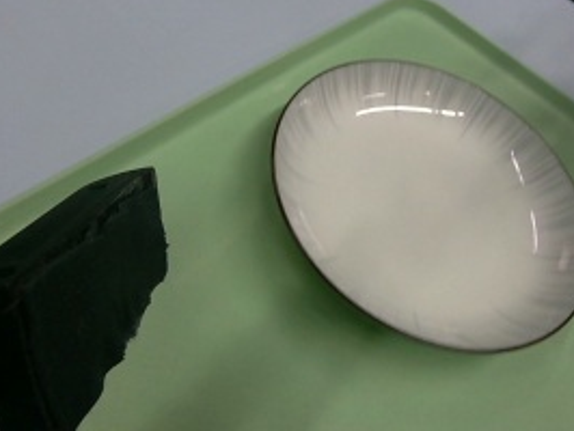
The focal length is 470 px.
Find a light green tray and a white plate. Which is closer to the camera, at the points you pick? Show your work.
Light green tray: at (257, 354), depth ≈ 20.1 cm
White plate: at (432, 205), depth ≈ 27.6 cm
Comparison: 20.1 < 27.6
Answer: light green tray
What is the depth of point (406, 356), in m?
0.220
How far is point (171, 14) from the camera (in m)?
0.313
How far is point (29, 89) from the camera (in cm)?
24.6
